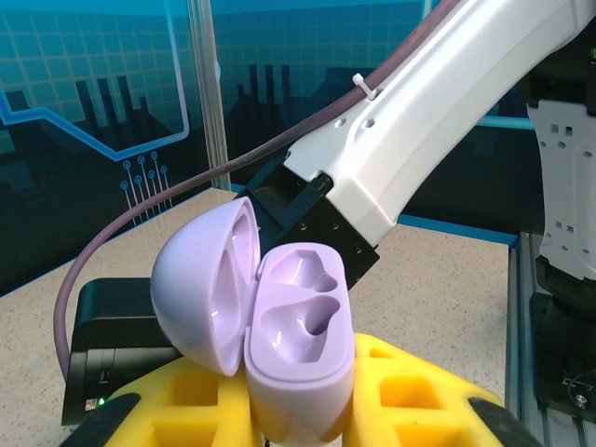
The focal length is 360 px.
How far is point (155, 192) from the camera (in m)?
0.83
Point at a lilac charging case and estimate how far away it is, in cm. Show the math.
Position in the image: (226, 304)
Opposite edges: (182, 227), (351, 393)
Apparent span = √((351 - 182)² + (393 - 227)²) = 237 px
Actual span ≈ 4.3 cm
Distance from the camera = focal length × actual span / apparent span = 360 × 4.3 / 237 = 6.5 cm
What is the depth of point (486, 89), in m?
0.19
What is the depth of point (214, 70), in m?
0.87
